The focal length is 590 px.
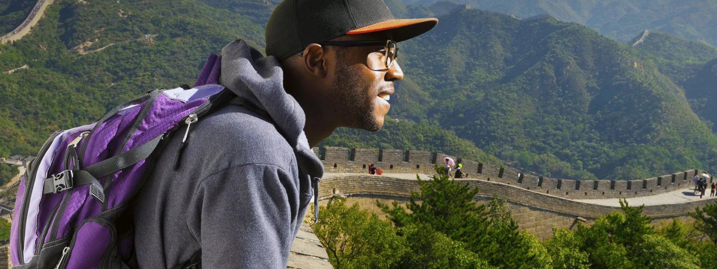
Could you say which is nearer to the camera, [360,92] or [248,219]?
[248,219]

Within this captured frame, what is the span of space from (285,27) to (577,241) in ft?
41.3

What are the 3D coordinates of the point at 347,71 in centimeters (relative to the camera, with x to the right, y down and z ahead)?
(-3, -15, 143)

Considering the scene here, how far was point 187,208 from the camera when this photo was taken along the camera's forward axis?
1196 millimetres

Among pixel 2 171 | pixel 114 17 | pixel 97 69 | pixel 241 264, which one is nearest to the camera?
pixel 241 264

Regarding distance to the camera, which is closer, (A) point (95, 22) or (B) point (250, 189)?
(B) point (250, 189)

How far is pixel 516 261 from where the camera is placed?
9257mm

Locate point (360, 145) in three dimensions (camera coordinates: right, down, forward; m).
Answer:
(0.16, 0.75, 38.72)

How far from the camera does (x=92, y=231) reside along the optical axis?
1.23 m

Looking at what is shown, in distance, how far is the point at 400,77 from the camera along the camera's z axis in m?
1.53

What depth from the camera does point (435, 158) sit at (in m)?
18.4

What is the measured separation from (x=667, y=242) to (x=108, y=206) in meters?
13.2

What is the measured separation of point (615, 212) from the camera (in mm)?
14665

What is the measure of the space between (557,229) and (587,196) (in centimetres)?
695

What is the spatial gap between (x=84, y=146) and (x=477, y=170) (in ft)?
60.8

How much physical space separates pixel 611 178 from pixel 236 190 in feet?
256

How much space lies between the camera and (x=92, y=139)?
1.29 metres

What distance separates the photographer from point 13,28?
241 feet

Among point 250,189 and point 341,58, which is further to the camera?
point 341,58

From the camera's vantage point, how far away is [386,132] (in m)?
52.2

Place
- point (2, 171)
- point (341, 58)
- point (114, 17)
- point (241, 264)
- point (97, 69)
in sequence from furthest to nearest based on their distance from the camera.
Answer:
point (114, 17)
point (97, 69)
point (2, 171)
point (341, 58)
point (241, 264)

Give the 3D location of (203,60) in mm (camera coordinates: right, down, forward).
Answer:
(-17111, -8130, 65813)

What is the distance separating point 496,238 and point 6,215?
47.5 meters
